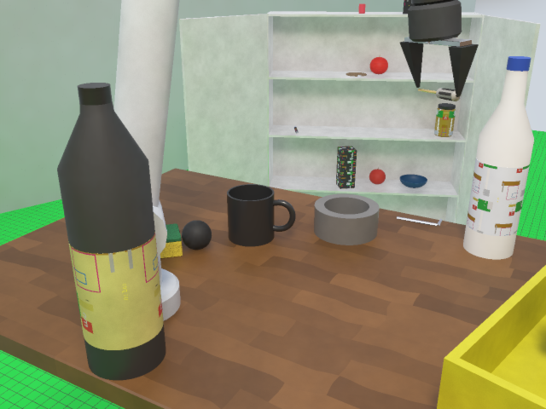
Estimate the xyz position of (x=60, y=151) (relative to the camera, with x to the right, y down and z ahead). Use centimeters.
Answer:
(-120.8, -30.4, 312.1)

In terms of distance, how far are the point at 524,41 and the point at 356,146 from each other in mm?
947

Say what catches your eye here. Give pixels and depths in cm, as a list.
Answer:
- screwdriver [444,94]: 69.5 cm
- mug [254,215]: 87.1 cm

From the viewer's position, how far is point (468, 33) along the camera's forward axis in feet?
7.948

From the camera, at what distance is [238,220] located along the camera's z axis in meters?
0.879

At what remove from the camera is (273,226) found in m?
0.908

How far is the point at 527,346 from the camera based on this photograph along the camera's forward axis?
2.116 ft

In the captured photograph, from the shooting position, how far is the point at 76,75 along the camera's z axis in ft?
10.003

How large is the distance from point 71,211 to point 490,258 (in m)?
0.629

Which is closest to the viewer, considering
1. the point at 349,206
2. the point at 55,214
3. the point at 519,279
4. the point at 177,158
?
the point at 519,279

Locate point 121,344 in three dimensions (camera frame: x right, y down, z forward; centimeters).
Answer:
(-16.0, 14.8, 57.8)

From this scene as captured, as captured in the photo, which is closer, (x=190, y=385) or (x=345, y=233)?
(x=190, y=385)

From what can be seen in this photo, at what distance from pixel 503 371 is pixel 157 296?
389mm

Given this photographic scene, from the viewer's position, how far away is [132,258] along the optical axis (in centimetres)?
54.9

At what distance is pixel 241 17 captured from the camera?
7.256ft

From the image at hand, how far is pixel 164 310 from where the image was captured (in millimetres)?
688

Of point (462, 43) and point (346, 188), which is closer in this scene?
point (462, 43)

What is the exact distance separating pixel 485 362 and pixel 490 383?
0.098 metres
